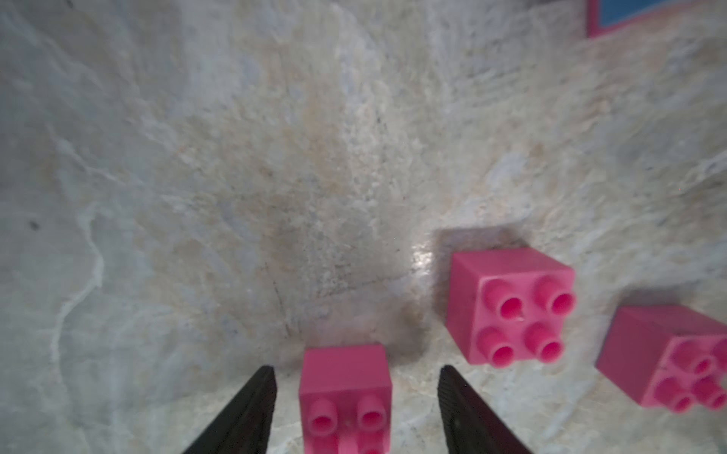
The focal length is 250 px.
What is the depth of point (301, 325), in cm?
9.8
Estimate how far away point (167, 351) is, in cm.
9.7
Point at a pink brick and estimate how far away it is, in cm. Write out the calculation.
Pixel: (345, 396)
Edge pixels: (299, 399), (391, 399)
Span in pixels = 391 - 299 = 92 px
Actual span: about 3.1 cm
Depth = focal length * actual span / span in pixels = 250 * 3.1 / 92 = 8.4 cm
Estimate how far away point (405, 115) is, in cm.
7.9
